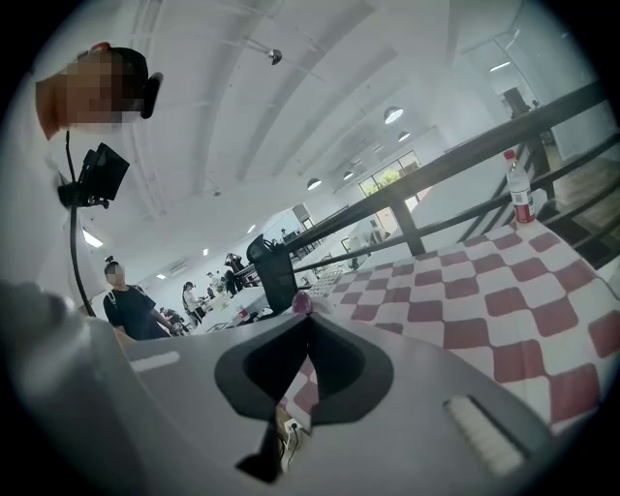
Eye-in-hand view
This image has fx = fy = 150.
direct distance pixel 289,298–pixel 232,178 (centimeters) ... 461.0
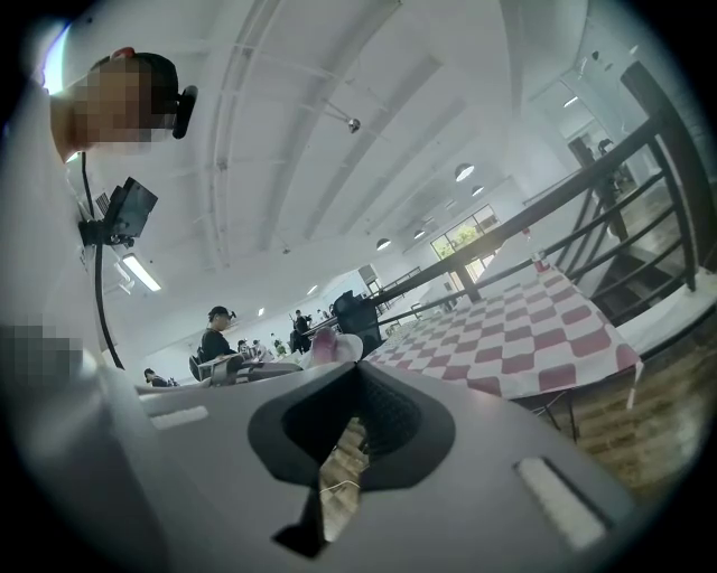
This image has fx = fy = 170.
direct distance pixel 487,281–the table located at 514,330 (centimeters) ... 49.8
